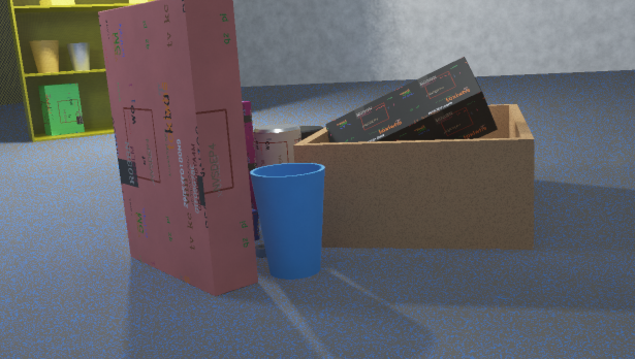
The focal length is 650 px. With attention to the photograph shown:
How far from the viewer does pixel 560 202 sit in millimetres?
884

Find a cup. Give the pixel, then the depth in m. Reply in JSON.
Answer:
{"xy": [290, 217], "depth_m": 0.637}

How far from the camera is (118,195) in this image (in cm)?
112.6

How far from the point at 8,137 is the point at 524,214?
1919 mm

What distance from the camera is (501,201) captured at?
2.279 ft

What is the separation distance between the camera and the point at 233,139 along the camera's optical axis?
0.618 m

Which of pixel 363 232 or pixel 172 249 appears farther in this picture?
pixel 363 232

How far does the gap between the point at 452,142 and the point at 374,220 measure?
4.84 inches

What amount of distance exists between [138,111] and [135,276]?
0.174m

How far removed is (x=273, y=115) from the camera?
2361 mm

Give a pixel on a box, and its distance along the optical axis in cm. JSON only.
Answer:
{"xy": [182, 138], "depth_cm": 61.8}

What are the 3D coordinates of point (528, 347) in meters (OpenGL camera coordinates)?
(0.156, -0.124, -0.478)

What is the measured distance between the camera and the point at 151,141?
0.671 m

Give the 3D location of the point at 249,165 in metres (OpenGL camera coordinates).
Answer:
(-0.092, 0.019, -0.890)

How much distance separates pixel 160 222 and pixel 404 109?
325mm

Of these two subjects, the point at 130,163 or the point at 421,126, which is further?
the point at 421,126

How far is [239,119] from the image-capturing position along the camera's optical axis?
0.619 metres

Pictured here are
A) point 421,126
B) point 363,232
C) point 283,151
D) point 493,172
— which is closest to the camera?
point 493,172

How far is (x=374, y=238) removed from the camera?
0.738 metres
